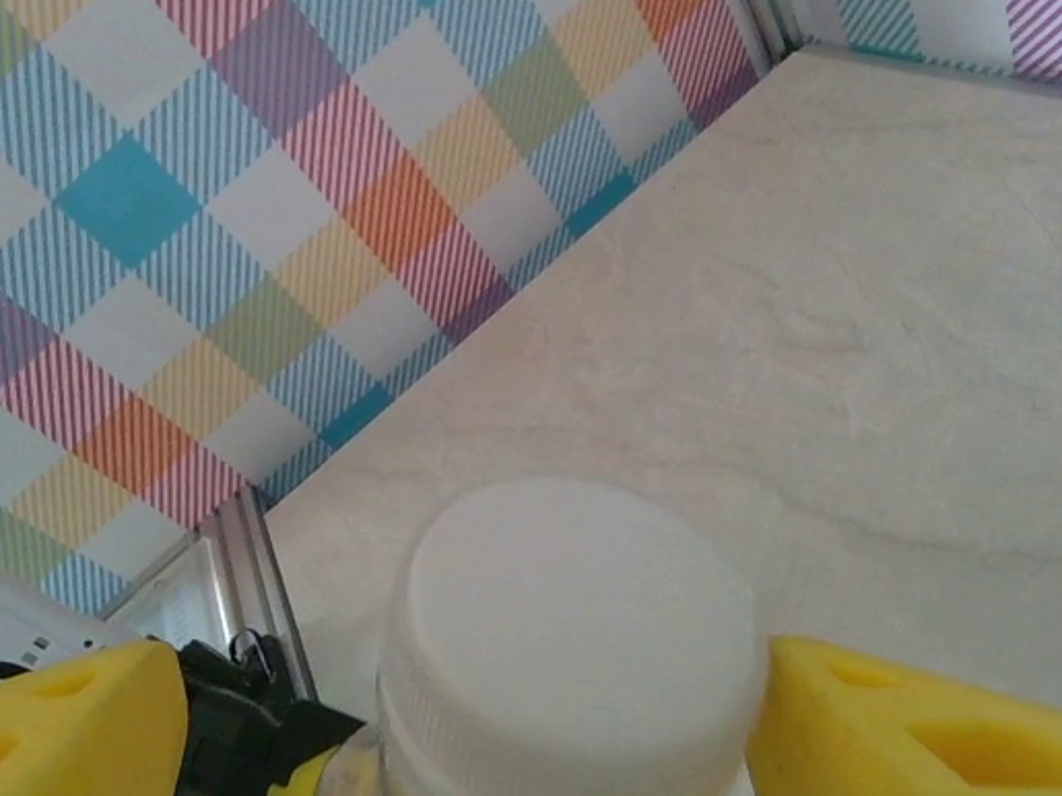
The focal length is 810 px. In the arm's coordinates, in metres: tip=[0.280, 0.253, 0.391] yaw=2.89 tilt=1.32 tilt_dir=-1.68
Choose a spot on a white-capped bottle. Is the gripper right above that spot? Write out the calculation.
White-capped bottle: pixel (570, 632)
Spot straight below the gripper: below the image
Error right in the image ≈ 0.016 m
Error up in the image ≈ -0.002 m
Image right, in the arm's axes = (cos(yaw), sin(yaw)) = (cos(2.89), sin(2.89)) = (-0.969, 0.249)
Image up, in the arm's axes = (-sin(yaw), cos(yaw)) = (-0.249, -0.969)
Move = error right × image right + error up × image up = 0.016 × (-0.969, 0.249) + (-0.002) × (-0.249, -0.969) = (-0.015, 0.006) m
New position = tip + move = (0.280, 0.253) + (-0.015, 0.006) = (0.265, 0.259) m
Distance to move = √((-0.015)² + 0.006²) = 0.016 m
Lined up (within 0.02 m)? 0.016 < 0.02, so yes
